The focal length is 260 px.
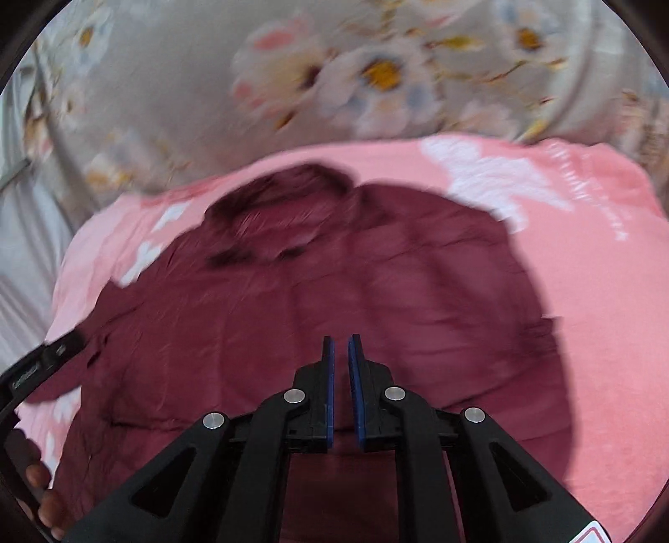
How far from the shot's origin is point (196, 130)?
399 millimetres

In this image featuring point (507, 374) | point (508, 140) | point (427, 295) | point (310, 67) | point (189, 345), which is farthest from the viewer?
point (508, 140)

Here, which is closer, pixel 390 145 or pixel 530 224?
pixel 530 224

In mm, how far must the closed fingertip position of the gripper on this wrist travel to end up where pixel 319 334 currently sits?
72

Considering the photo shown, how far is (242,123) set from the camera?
401mm

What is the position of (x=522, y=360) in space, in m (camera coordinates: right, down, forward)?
(0.126, 0.055, 0.137)

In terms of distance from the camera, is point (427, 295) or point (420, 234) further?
point (420, 234)

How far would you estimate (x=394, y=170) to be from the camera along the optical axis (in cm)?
37.3

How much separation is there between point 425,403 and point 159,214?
0.65 meters

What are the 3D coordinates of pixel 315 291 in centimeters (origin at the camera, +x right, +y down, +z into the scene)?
(-1.9, 1.0, 23.0)

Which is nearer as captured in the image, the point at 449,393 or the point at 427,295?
the point at 449,393

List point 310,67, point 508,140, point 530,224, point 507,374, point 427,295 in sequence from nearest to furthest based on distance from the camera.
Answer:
point 507,374 < point 427,295 < point 530,224 < point 310,67 < point 508,140

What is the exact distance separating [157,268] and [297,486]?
1.231 ft

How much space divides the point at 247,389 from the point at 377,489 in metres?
0.12

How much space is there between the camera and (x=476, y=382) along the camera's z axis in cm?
14.0

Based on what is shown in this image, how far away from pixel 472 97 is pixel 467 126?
0.216 ft

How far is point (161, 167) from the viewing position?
0.47 m

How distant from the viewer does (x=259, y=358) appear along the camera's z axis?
197 mm

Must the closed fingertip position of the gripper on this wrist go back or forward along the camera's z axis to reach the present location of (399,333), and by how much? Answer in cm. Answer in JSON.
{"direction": "forward", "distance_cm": 5.2}

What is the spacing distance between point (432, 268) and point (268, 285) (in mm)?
159

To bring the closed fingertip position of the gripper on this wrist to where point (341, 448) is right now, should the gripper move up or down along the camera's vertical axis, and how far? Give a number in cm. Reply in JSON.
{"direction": "down", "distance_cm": 6.2}

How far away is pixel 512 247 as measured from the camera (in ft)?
0.65

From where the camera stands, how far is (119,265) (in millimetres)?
412

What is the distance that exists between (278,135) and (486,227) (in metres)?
0.41

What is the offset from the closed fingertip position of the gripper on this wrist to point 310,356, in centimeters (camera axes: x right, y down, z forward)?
(-2.0, 2.0, 5.8)

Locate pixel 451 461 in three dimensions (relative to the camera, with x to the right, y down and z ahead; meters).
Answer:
(0.036, 0.058, 0.062)

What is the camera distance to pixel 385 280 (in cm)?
20.5
